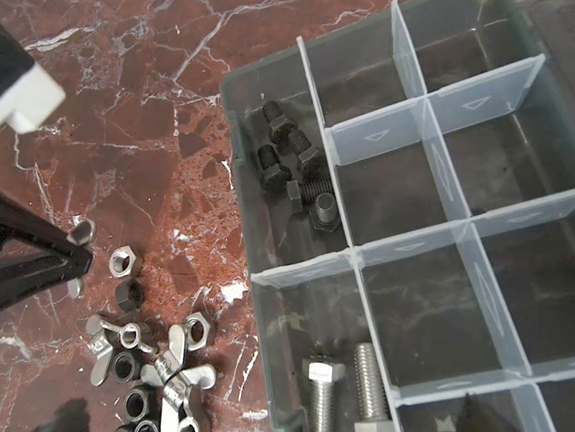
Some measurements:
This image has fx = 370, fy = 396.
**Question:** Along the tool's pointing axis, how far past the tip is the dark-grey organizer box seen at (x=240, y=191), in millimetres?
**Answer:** 164 millimeters

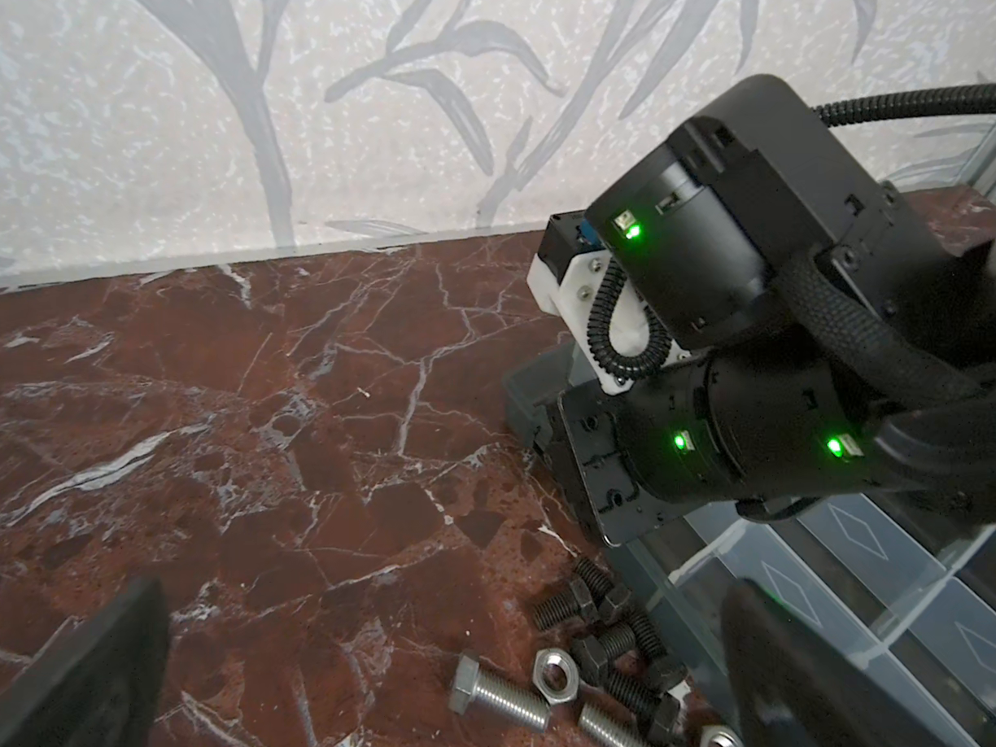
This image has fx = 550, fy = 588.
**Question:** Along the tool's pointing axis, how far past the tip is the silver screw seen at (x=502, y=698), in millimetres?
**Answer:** 106 millimeters

